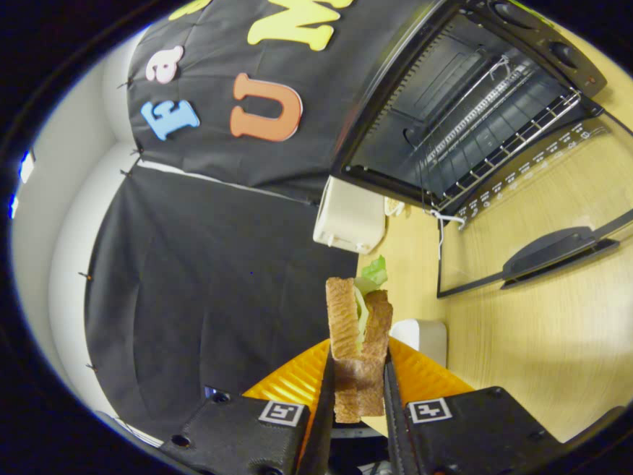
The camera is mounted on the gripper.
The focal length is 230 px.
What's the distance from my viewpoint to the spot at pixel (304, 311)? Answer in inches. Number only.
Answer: 32.6
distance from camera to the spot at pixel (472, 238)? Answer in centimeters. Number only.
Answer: 24.9
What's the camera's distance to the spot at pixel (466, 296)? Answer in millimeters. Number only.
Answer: 235
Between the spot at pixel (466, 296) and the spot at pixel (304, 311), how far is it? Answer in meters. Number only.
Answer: 0.678
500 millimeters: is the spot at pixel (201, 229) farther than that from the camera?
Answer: Yes
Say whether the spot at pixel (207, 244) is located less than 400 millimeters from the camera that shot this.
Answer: No
